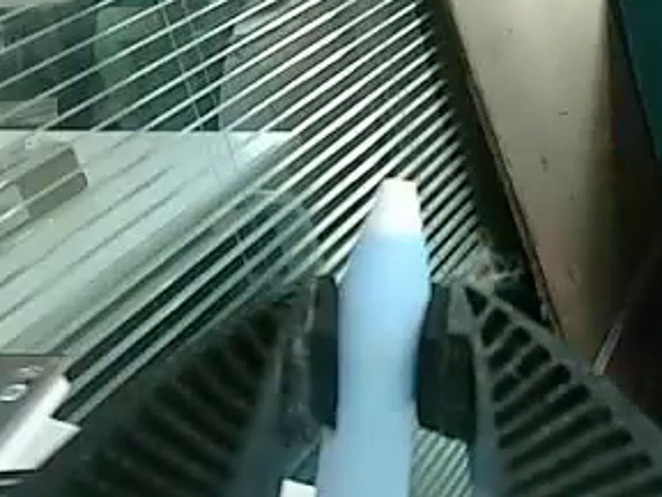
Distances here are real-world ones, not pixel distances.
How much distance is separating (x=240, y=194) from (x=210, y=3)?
0.555 ft

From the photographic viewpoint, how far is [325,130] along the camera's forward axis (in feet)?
3.278

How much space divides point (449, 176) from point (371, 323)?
1022 mm

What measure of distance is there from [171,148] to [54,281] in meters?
0.147

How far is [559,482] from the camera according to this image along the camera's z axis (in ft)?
0.320

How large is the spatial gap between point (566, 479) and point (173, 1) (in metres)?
0.809

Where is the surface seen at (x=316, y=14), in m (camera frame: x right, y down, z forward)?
(-0.015, -0.221, 0.977)

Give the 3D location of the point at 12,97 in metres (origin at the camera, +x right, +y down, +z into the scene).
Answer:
(-0.231, -0.110, 0.766)

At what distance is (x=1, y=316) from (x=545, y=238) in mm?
650

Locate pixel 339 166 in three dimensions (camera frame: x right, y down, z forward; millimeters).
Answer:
(8, -79, 1016)

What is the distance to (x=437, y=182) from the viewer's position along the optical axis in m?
1.128

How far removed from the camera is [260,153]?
3.088ft

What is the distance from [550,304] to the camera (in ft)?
4.047

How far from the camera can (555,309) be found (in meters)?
1.236

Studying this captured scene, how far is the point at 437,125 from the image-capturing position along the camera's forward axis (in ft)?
3.676

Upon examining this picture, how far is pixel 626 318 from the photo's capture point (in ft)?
4.425

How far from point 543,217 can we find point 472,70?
20.7cm

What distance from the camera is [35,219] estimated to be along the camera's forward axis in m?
0.789
